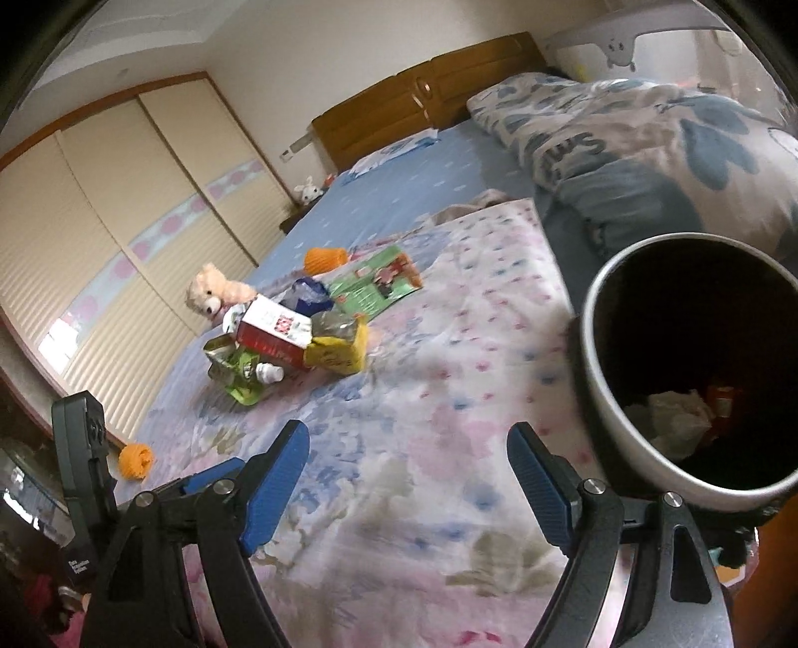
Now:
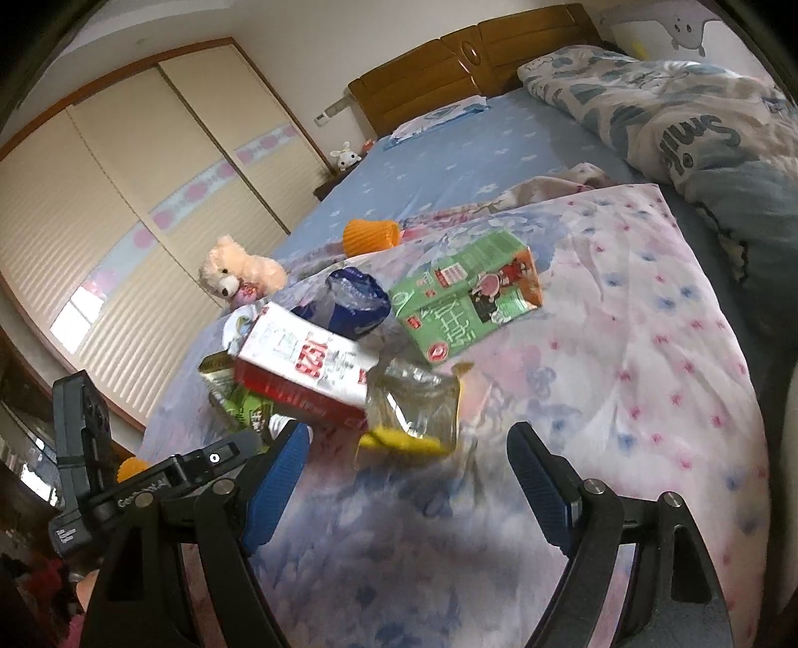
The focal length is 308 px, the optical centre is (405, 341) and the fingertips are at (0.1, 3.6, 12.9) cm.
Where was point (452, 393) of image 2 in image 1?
[357, 321]
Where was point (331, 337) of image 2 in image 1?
[295, 314]
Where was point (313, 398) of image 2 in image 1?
[284, 347]
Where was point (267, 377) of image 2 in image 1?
[257, 333]
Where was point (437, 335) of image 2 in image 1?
[356, 307]
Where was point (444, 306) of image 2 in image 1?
[358, 289]
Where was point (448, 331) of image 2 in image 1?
[363, 305]
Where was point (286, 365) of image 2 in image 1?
[268, 327]
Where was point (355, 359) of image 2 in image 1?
[309, 327]
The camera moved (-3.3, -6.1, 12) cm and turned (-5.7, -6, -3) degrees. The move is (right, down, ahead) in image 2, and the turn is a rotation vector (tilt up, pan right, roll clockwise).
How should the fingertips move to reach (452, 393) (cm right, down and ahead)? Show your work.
Match in image 1: (357, 321)
Lens distortion: small
Corrected for the turn = (357, 321) rotated by (5.7, 6, 3) degrees = (391, 289)
Disparity in y = 289 − 393 = -104 px
Pixels from centre = 289 − 341 = -52 px
Depth = (focal length × move down − pixels from centre × move ahead) / disparity = (308 × (-6.1) − (-52) × 12) / (-104) = (-1878.8 − (-624)) / (-104) = -1254.8 / (-104) = 12.1 cm
Right of the camera = (x − centre x) × depth / focal length = (452 − 405) × 12.1 / 308 = 1.8 cm
Down from the camera = (y − centre y) × depth / focal length = (393 − 341) × 12.1 / 308 = 2.0 cm
From the fingertips = (right, down, depth) − fingertips = (1.8, 2.0, 12.1) − (0.1, 3.6, 12.9) = (1.7, -1.6, -0.8) cm
Between the fingers? maybe
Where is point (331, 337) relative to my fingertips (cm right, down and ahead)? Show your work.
Match in image 1: (295, 314)
Lens distortion: small
Corrected for the turn = (295, 314) rotated by (5.7, 6, 3) degrees = (331, 279)
Disparity in y = 279 − 337 = -58 px
Pixels from centre = 279 − 341 = -62 px
Depth = (focal length × move down − pixels from centre × move ahead) / disparity = (308 × (-6.1) − (-62) × 12) / (-58) = (-1878.8 − (-744)) / (-58) = -1134.8 / (-58) = 19.6 cm
Right of the camera = (x − centre x) × depth / focal length = (331 − 405) × 19.6 / 308 = -4.7 cm
Down from the camera = (y − centre y) × depth / focal length = (337 − 341) × 19.6 / 308 = -0.3 cm
From the fingertips = (right, down, depth) − fingertips = (-4.7, -0.3, 19.6) − (0.1, 3.6, 12.9) = (-4.8, -3.9, 6.7) cm
Between the fingers? no
